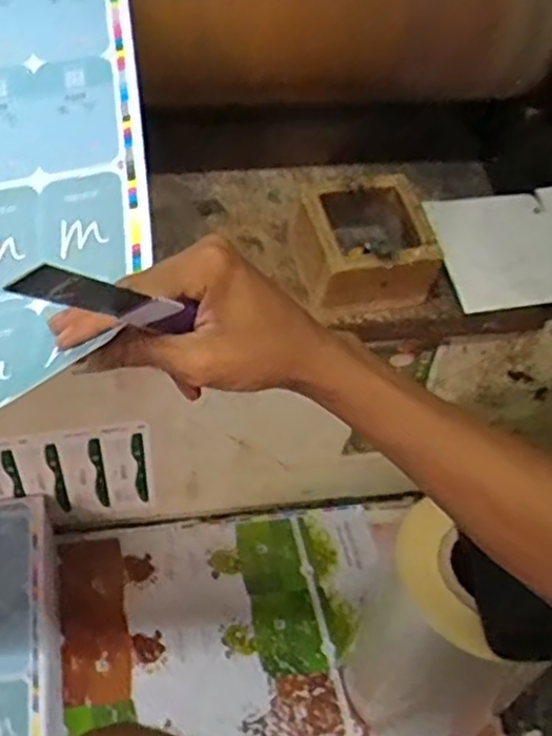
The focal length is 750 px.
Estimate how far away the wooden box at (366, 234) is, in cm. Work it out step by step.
Edges: (289, 243), (437, 243)
Physical span ≈ 15.7 cm
Span in pixels = 437 - 289 = 148 px
Distance = focal length · physical span / span in pixels = 750 · 15.7 / 148 = 79.6 cm
